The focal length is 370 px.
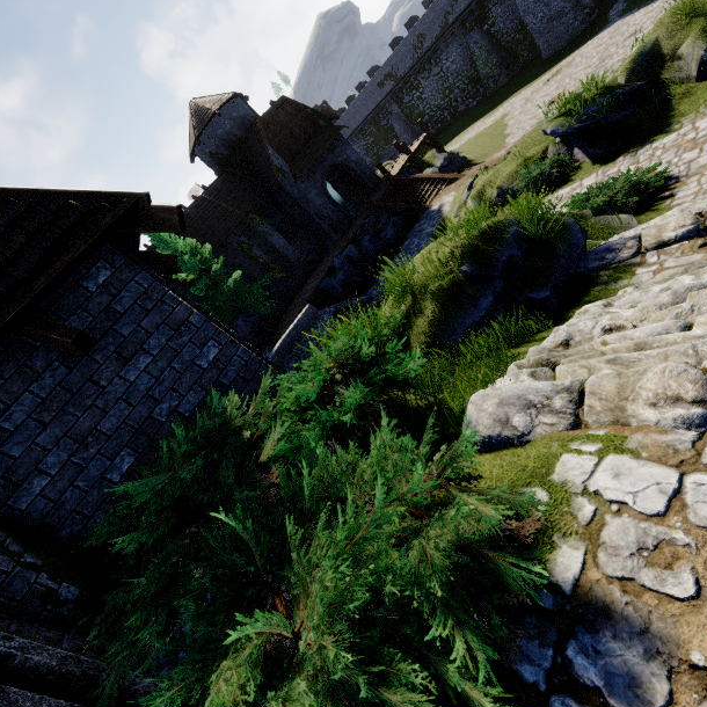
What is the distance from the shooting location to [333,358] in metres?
4.06

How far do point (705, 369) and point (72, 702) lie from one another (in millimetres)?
4159

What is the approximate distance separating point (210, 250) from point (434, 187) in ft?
48.2

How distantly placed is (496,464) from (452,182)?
24.9 metres

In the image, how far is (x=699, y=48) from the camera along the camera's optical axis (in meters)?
9.85

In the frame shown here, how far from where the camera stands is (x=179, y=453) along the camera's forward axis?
3.32 metres

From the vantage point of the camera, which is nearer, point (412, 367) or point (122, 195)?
point (412, 367)

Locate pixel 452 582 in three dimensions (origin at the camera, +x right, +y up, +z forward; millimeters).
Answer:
(472, -1093, 1793)

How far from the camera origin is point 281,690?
64.8 inches

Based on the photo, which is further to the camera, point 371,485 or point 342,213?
point 342,213

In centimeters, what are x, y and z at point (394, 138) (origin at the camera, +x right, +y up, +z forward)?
(570, 3006, 5151)

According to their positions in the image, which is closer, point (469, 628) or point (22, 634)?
point (469, 628)

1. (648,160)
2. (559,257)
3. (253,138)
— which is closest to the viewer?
(559,257)

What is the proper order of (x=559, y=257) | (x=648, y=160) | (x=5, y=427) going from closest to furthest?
(x=5, y=427) → (x=559, y=257) → (x=648, y=160)

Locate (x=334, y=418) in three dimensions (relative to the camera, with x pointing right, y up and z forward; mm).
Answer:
(-182, -608, 3459)

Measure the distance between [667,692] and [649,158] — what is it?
12.5 m

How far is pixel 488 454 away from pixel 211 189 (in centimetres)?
2929

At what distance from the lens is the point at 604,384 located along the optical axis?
7.90 feet

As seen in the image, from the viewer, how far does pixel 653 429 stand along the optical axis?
79.7 inches

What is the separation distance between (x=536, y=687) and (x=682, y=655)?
1.86ft

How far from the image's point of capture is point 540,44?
32.5 m

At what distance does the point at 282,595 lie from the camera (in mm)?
2083

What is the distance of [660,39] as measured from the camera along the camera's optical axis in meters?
11.2
